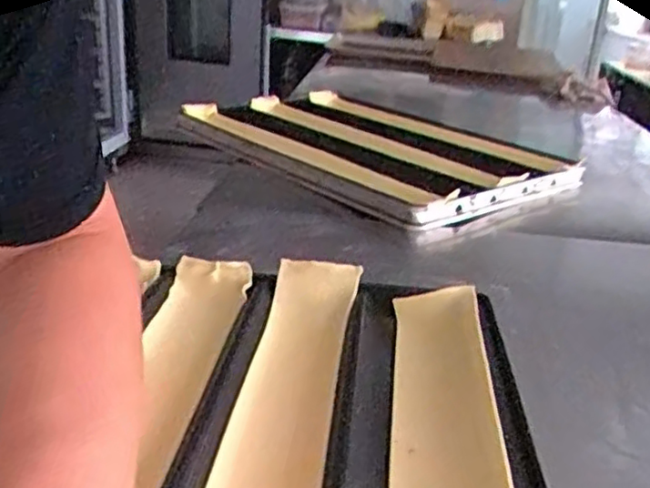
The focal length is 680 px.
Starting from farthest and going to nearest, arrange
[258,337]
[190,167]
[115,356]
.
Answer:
[190,167]
[258,337]
[115,356]

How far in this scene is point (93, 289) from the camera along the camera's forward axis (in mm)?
340

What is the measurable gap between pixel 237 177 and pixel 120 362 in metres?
0.768

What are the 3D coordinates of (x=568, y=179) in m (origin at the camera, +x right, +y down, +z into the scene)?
(0.379, -0.100, 1.052)

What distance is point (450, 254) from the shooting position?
0.841 m

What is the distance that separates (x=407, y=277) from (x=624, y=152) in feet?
5.843

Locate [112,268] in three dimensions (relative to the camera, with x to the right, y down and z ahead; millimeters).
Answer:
(-112, 13, 356)

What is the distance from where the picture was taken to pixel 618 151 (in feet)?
7.640

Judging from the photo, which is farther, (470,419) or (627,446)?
(627,446)

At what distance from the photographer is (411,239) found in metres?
0.818

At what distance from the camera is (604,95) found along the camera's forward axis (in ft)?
5.619

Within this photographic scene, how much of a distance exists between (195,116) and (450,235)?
558 mm

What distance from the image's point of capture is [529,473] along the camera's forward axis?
38.2cm

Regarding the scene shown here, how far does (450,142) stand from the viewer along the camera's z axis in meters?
1.128

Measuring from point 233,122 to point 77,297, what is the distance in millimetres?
876

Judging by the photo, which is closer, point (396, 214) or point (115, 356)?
point (115, 356)

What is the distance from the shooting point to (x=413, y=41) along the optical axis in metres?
2.831

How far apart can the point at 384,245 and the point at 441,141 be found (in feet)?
1.219

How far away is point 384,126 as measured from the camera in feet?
4.134

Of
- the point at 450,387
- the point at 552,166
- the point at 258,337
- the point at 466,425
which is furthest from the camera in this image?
the point at 552,166

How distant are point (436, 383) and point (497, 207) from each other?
18.44 inches

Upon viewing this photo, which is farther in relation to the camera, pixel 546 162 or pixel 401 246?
pixel 546 162

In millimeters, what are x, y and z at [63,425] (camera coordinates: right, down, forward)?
(-103, 71, 265)
